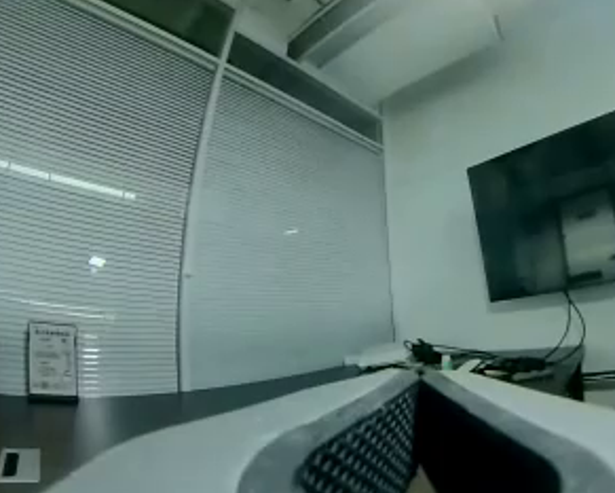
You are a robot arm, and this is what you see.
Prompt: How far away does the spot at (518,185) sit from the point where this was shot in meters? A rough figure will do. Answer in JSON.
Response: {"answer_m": 1.3}

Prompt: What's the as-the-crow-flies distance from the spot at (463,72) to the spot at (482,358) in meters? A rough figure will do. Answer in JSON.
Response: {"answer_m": 1.9}

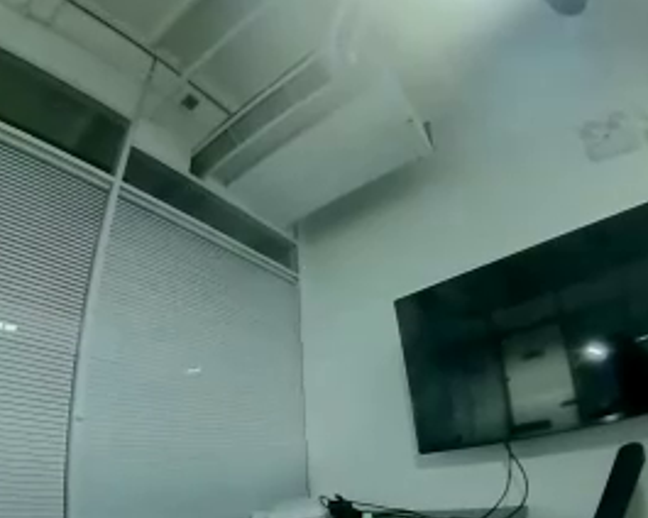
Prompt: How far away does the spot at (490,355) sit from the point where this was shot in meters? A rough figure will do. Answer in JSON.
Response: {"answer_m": 1.4}

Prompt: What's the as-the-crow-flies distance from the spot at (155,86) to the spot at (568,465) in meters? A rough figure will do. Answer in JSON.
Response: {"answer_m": 2.8}

